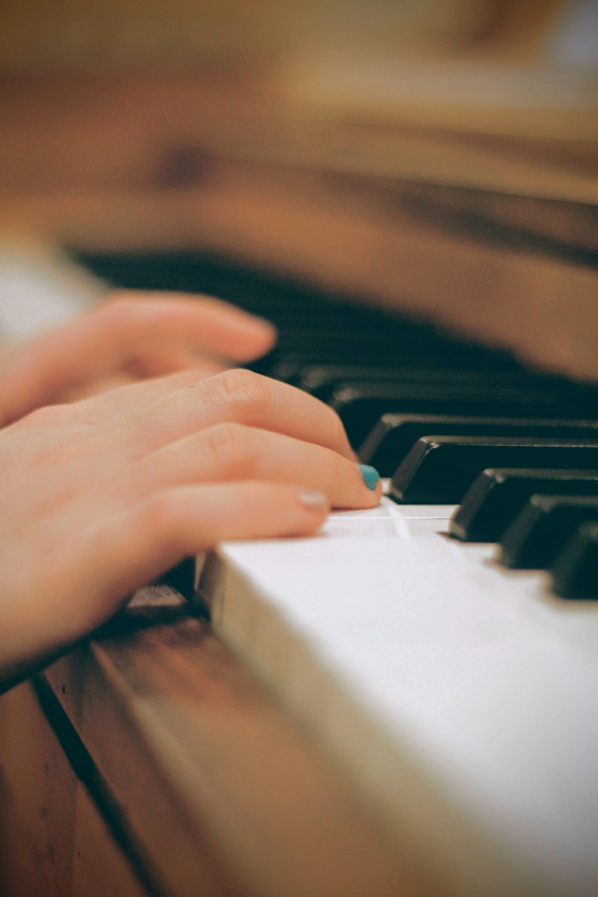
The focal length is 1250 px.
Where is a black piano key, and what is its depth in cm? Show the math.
Location: (436, 375)
Endpoints: (299, 378), (566, 383)
Size in the image = sqrt((566 - 299)^2 + (383 - 378)^2) = 267 px
Actual size ≈ 8.0 cm
Distance = focal length * actual size / size in the image = 1250 * 8.0 / 267 = 37.5 cm
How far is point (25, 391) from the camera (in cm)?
40.1
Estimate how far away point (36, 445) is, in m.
0.30
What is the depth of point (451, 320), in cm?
44.3
